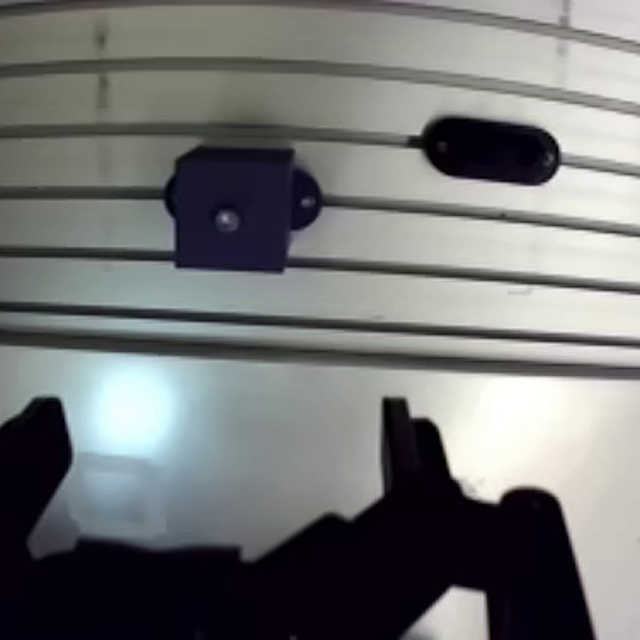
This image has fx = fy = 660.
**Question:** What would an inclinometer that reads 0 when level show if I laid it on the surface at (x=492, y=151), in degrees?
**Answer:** 20 degrees.

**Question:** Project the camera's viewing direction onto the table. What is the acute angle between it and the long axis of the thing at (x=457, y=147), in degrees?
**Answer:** 89 degrees.

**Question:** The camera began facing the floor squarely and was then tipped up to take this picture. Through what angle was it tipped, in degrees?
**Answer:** 20 degrees.

